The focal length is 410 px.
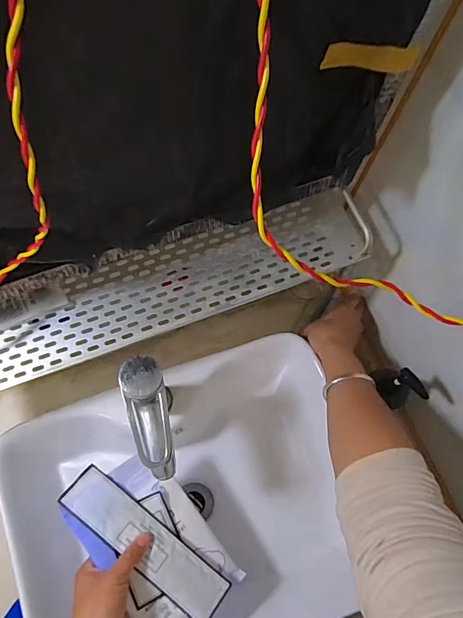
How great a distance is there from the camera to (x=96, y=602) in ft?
1.232

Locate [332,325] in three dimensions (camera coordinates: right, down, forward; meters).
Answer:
(0.132, 0.031, 0.564)

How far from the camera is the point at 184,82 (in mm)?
375

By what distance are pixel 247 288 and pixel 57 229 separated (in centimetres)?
22.3

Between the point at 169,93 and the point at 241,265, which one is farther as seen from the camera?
the point at 241,265

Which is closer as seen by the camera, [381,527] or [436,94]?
[381,527]

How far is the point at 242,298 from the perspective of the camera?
49.6 centimetres

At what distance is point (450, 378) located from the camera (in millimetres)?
538

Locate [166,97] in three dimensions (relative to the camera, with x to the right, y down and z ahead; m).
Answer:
(-0.058, -0.173, 0.374)

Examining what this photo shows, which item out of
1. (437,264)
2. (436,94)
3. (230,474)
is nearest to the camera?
(436,94)

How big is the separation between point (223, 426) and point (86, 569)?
0.930 ft

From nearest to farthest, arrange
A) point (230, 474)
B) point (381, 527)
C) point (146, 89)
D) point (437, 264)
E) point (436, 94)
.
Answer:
point (381, 527), point (146, 89), point (436, 94), point (437, 264), point (230, 474)

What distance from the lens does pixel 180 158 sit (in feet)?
1.337

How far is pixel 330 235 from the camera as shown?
0.537m

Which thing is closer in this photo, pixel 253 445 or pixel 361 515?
pixel 361 515

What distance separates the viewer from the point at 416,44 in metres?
0.377

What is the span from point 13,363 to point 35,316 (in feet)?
0.194

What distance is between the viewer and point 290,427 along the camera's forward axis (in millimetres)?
630

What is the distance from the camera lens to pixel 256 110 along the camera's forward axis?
0.273m

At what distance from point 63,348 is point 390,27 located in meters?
0.410

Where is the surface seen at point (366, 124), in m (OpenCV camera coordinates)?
(0.118, -0.159, 0.412)

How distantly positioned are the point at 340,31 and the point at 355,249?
0.231m

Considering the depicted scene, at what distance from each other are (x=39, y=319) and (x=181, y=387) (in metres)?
0.204
